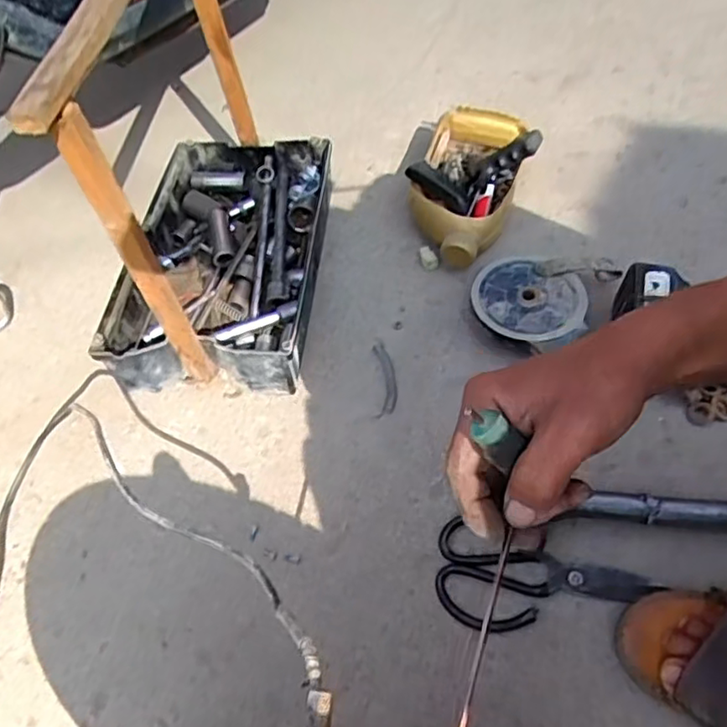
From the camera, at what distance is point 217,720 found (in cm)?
50.8

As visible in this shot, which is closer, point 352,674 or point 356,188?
point 352,674

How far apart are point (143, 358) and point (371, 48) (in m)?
0.567

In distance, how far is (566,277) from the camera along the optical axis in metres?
0.680

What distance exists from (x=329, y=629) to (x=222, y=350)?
28.0cm

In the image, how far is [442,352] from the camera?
69.3 cm

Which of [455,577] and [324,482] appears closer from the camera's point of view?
[455,577]

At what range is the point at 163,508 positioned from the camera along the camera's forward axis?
0.612m

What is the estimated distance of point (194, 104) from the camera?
3.055ft

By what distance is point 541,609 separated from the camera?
1.747 ft

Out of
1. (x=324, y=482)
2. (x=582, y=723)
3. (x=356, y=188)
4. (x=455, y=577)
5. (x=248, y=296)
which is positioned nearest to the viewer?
(x=582, y=723)

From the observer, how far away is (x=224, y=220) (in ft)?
2.479

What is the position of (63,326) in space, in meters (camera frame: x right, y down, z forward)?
(-0.368, -0.045, 0.746)

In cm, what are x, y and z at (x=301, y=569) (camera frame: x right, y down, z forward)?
(-5.7, 18.8, 56.9)

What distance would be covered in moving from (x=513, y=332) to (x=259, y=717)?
1.396ft

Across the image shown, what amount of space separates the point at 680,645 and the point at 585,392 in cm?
29.4

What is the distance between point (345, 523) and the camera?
0.597 metres

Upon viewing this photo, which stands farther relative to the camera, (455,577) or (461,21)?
(461,21)

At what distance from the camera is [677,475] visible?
1.928ft

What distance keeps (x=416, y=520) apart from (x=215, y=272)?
37.7cm

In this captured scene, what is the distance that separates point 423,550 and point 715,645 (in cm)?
23.6

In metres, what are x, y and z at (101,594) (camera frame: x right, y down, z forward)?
(-0.241, 0.211, 0.564)

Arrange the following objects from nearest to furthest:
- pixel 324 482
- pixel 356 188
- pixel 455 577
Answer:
pixel 455 577 < pixel 324 482 < pixel 356 188
